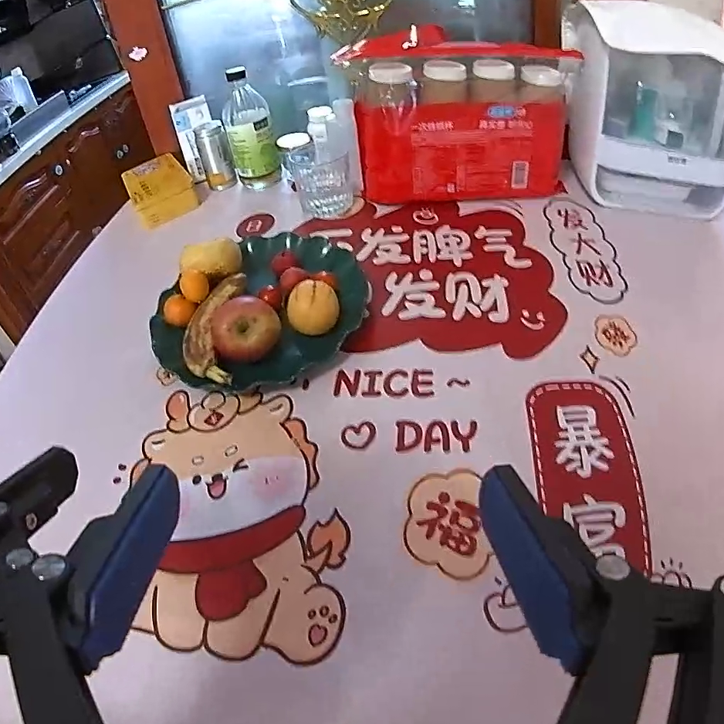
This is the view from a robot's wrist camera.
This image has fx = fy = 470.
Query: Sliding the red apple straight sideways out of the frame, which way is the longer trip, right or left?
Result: Right
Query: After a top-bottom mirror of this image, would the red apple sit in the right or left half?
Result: Left
